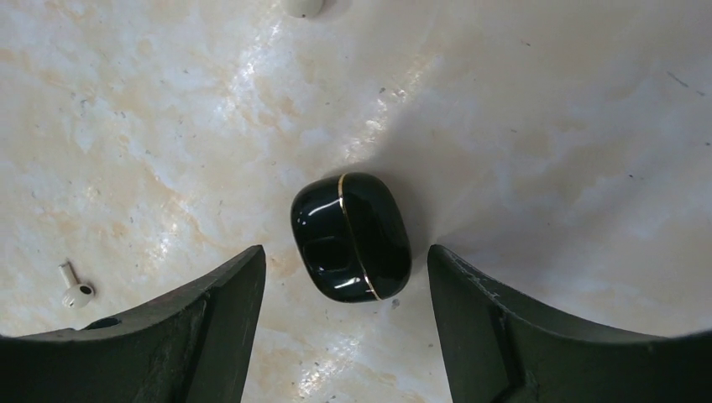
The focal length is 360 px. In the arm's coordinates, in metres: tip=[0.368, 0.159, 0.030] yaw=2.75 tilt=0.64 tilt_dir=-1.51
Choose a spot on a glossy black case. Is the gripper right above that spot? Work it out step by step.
Glossy black case: at (347, 222)
Spot straight below the gripper: (346, 254)
Gap right in the picture ≈ 0.004 m
Gap up in the picture ≈ 0.018 m
Picture right, in the arm's axes = (cos(yaw), sin(yaw)) = (cos(2.75), sin(2.75)) = (-0.924, 0.382)
Picture up, in the arm's axes = (-sin(yaw), cos(yaw)) = (-0.382, -0.924)
Move = gap right * picture right + gap up * picture up = 0.004 * (-0.924, 0.382) + 0.018 * (-0.382, -0.924) = (-0.011, -0.015) m
Goal = tip + move = (0.368, 0.159) + (-0.011, -0.015) = (0.357, 0.144) m
Length of the move = sqrt((-0.011)^2 + (-0.015)^2) = 0.019 m
Lined up (within 0.02 m)? 0.019 < 0.02, so yes
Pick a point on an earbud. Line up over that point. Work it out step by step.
Earbud: at (77, 297)
Spot straight below the gripper: (346, 254)
Gap right in the picture ≈ -0.194 m
Gap up in the picture ≈ -0.067 m
Picture right, in the arm's axes = (cos(yaw), sin(yaw)) = (cos(2.75), sin(2.75)) = (-0.924, 0.382)
Picture up, in the arm's axes = (-sin(yaw), cos(yaw)) = (-0.382, -0.924)
Move = gap right * picture right + gap up * picture up = -0.194 * (-0.924, 0.382) + (-0.067) * (-0.382, -0.924) = (0.205, -0.012) m
Goal = tip + move = (0.368, 0.159) + (0.205, -0.012) = (0.573, 0.147) m
Length of the move = sqrt(0.205^2 + (-0.012)^2) = 0.205 m
Lined up to begin with (within 0.02 m)? 0.205 >= 0.02, so no
